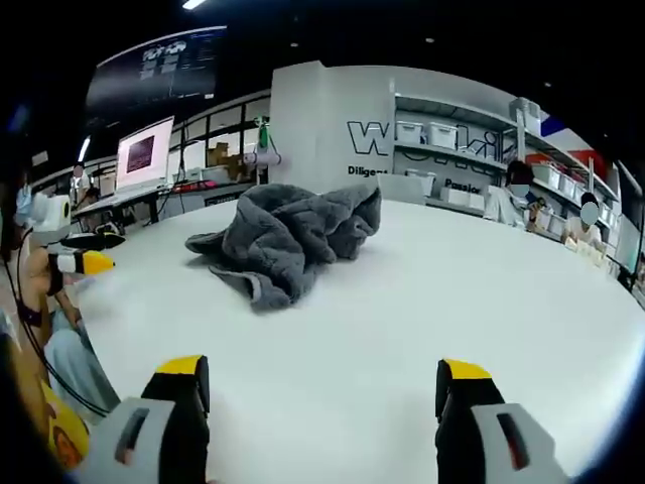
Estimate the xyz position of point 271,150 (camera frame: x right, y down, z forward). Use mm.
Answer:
(-655, -1352, 2389)

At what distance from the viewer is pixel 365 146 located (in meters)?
2.555

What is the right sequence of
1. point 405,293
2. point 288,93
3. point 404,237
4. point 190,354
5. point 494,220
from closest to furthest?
point 190,354
point 405,293
point 404,237
point 494,220
point 288,93

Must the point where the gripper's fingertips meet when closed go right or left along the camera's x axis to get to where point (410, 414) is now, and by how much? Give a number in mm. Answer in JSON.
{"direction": "right", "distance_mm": 45}

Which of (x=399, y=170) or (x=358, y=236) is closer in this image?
(x=358, y=236)

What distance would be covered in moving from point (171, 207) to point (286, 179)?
5.451 ft

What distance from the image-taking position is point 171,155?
401.5 centimetres

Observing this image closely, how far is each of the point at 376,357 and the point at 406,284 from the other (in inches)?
5.27

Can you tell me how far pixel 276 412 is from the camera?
0.342 ft

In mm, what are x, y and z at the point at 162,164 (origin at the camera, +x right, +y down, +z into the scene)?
(-537, -310, 508)

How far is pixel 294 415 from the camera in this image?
0.339ft

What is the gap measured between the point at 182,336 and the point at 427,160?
3017 mm

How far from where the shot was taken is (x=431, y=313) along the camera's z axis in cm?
20.3

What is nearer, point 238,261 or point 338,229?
point 238,261

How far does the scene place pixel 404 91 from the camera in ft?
6.824

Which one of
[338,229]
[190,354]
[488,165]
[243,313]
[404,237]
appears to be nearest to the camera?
[190,354]

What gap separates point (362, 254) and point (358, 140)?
2.733 m

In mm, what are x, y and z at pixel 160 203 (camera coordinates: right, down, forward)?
(-2214, -742, 2199)

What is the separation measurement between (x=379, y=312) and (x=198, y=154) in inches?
206.96

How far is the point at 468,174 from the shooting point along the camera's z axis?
2258 mm

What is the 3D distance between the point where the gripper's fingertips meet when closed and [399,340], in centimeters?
7.1

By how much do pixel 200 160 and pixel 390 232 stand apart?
196.20 inches

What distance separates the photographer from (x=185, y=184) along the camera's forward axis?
2.115m

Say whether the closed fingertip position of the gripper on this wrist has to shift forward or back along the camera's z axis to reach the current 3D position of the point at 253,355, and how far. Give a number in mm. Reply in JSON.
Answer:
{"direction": "forward", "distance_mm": 21}

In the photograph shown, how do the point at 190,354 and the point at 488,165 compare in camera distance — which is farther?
the point at 488,165

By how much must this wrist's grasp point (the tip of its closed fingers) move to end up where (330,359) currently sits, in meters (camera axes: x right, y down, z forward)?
(-0.006, 0.023, 0.023)

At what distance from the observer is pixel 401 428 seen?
3.63 inches
